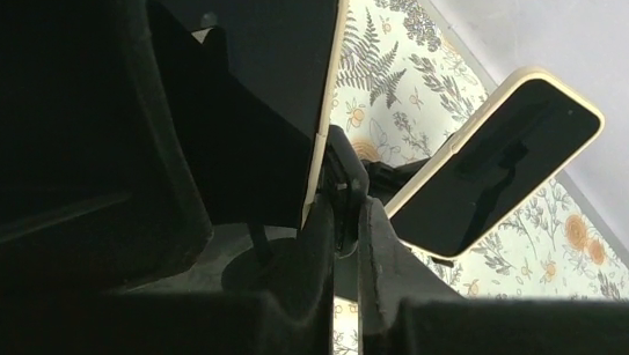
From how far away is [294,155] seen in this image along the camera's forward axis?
118 millimetres

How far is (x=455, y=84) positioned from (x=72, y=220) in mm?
472

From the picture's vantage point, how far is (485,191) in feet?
1.06

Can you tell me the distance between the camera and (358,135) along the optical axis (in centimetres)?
43.0

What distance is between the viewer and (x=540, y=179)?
318 millimetres

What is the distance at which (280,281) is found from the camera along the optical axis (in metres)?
0.09

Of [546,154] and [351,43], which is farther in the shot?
[351,43]

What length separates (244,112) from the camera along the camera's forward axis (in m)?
0.10

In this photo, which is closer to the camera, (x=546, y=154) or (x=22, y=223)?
(x=22, y=223)

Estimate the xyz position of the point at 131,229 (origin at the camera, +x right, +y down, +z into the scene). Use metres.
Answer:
(-0.030, 0.009, 0.087)

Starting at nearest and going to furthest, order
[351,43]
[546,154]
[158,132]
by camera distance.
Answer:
[158,132], [546,154], [351,43]

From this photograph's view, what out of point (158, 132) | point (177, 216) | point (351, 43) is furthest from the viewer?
point (351, 43)

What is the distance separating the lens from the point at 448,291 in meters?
0.08

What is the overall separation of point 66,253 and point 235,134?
39 millimetres

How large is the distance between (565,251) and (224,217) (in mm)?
514

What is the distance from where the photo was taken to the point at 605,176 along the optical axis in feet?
1.82

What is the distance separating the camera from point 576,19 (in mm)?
443

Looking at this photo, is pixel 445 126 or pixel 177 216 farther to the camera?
pixel 445 126

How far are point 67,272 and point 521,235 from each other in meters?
0.49

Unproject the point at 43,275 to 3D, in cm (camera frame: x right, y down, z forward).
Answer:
(-4.0, 1.5, 7.9)

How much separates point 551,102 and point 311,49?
0.23 m

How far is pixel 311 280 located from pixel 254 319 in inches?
2.02

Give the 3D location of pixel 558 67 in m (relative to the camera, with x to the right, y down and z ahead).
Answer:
(0.251, -0.113, 0.490)
